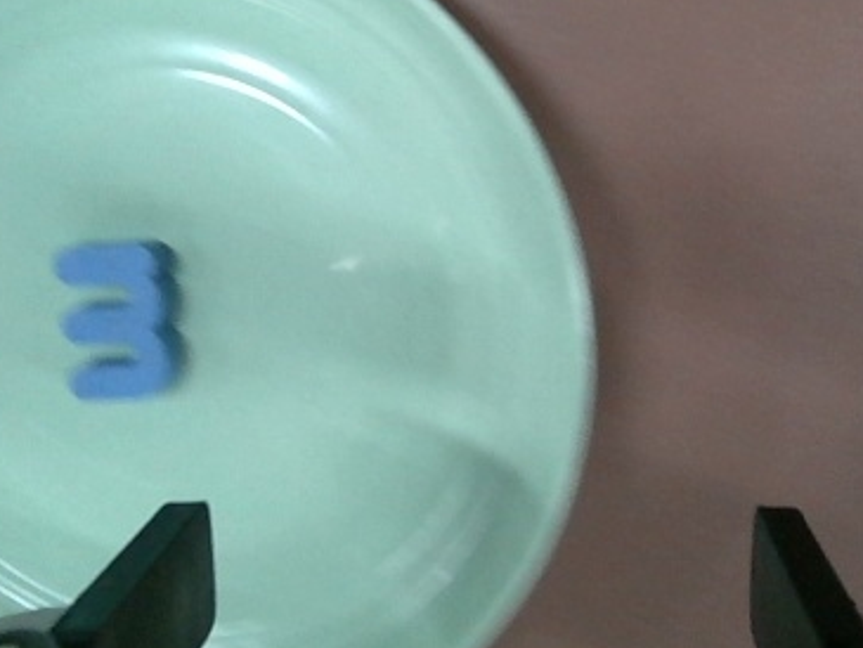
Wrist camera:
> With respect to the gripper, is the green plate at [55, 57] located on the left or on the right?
Hmm, left.
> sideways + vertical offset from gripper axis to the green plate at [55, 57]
You'd move 100 mm to the left and 93 mm up.
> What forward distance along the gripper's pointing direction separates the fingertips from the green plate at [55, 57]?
Estimated 52 mm.
